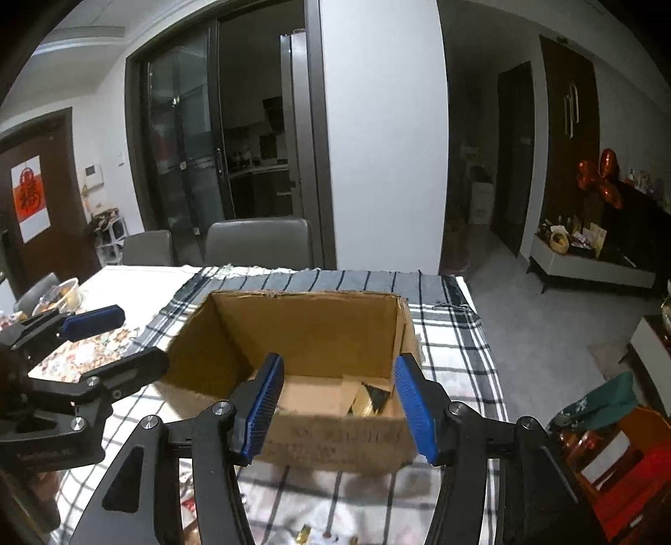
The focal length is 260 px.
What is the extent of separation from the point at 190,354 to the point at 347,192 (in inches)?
47.14

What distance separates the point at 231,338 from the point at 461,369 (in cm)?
34.3

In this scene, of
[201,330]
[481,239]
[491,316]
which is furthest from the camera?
[481,239]

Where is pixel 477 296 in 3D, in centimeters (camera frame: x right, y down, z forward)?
(103.7, 5.8, 175.7)

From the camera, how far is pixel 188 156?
137.9 cm

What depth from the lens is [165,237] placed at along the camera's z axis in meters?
0.761

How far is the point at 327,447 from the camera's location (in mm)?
185

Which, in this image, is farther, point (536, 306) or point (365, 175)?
point (536, 306)

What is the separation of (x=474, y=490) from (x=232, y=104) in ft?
13.866

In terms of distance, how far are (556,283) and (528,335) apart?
3.069ft

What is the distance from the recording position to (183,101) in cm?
115.0

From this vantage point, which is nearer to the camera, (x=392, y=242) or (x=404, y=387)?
(x=404, y=387)

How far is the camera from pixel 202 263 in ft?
6.044

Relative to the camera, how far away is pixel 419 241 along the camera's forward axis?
53.21 inches

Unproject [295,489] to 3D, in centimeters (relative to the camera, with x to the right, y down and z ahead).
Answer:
(-4.9, 22.5, 22.3)

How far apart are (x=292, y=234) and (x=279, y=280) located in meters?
0.151

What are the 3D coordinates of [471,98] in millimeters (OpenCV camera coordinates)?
(1726, -2494, 2375)

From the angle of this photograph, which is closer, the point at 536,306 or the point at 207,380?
the point at 207,380

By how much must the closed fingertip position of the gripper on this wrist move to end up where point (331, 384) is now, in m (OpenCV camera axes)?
(-0.013, 0.097, 0.216)

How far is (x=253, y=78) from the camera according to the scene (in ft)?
8.481

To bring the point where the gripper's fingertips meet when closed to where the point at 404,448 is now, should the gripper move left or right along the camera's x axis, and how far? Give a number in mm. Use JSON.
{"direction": "right", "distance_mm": 53}

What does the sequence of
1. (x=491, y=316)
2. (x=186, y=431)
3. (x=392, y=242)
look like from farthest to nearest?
(x=491, y=316)
(x=392, y=242)
(x=186, y=431)

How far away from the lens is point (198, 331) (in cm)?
26.6

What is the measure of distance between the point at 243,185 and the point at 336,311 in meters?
3.565

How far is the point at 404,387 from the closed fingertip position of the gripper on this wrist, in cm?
4.0

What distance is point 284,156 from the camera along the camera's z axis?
3.340m

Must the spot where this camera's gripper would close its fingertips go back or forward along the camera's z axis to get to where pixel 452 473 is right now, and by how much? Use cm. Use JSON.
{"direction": "back", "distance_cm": 8.1}
